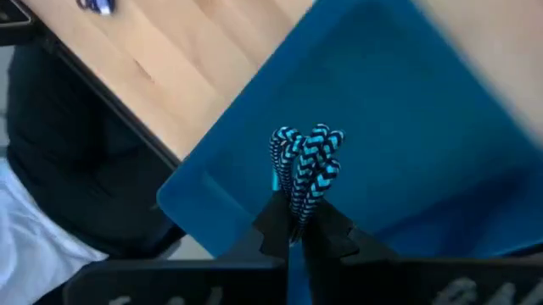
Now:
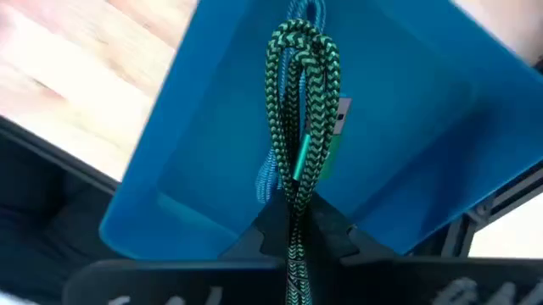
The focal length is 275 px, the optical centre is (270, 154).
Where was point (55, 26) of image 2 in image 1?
[161, 24]
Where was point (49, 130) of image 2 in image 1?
[134, 102]
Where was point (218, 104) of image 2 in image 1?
[274, 114]
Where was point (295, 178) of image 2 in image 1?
moved
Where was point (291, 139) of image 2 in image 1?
moved
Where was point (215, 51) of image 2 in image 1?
[283, 71]
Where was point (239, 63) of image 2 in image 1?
[301, 84]
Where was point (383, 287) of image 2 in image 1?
on the gripper
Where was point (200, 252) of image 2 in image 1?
[228, 233]
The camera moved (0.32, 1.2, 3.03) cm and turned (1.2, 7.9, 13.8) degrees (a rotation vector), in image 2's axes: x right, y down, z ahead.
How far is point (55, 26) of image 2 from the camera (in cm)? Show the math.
In image 1: (161, 24)
Lens distortion: small
Without the rotation = (161, 24) rotated by (-1.2, -7.9, -13.8) degrees = (86, 58)
Parallax in y = 58 - 26 = 32 px
Pixels from centre = 58 - 154 = -96 px
Depth = (focal length · move down - pixels from centre · move ahead) / parallax = (275 · 1.2 - (-96) · 3.03) / 32 = (330 - (-290.88)) / 32 = 620.88 / 32 = 19.4 cm
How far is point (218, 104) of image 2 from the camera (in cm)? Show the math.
In image 1: (274, 114)
Lens distortion: small
Without the rotation = (274, 114) rotated by (-1.2, -7.9, -13.8) degrees = (227, 124)
Parallax in y = 124 - 104 = 20 px
Pixels from centre = 124 - 154 = -30 px
Depth = (focal length · move down - pixels from centre · move ahead) / parallax = (275 · 1.2 - (-30) · 3.03) / 20 = (330 - (-90.9)) / 20 = 420.9 / 20 = 21.0 cm
